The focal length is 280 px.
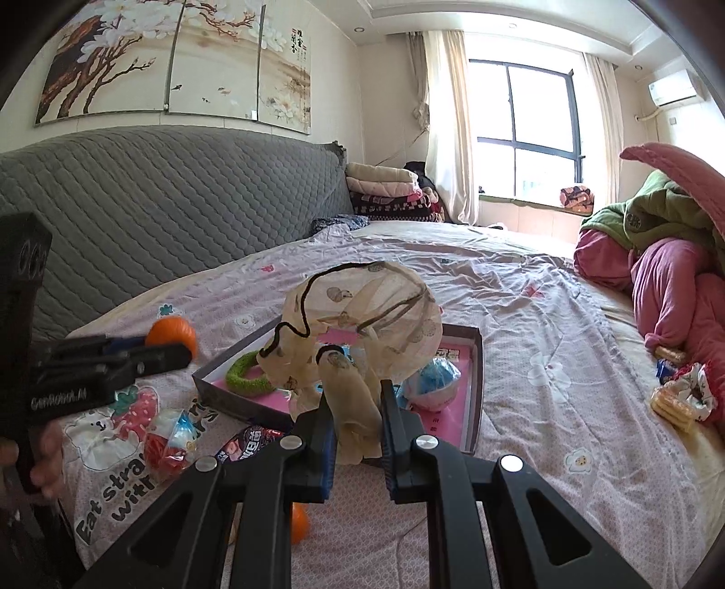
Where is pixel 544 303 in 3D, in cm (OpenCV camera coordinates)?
(38.3, -2.8, 48.6)

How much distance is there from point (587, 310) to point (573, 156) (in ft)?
11.260

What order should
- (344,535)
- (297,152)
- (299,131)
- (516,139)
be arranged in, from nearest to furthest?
(344,535)
(297,152)
(299,131)
(516,139)

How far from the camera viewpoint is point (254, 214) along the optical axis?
41.99 inches

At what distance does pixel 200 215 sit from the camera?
81.8 centimetres

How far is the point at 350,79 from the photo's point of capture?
6.817 feet

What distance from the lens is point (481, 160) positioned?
2.795m

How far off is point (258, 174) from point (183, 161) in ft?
1.302

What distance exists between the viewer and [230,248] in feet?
3.156

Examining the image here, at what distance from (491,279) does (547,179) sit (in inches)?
125.56

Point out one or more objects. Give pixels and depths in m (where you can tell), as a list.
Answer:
- tray (476, 363)
- grey headboard (159, 204): 0.656 m
- beige drawstring cloth bag (363, 317): 0.120 m
- blue-white wrapped ball (431, 381): 0.232 m
- small orange (299, 521): 0.145 m

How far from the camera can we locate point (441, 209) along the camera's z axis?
2325 mm

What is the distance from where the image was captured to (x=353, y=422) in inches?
3.74

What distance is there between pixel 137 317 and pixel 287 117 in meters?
1.637

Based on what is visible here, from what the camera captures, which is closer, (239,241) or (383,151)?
(239,241)

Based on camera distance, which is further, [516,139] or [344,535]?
[516,139]

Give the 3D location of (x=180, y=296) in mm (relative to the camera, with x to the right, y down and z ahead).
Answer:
(-440, -51, 579)

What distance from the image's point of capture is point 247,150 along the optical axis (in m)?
0.989
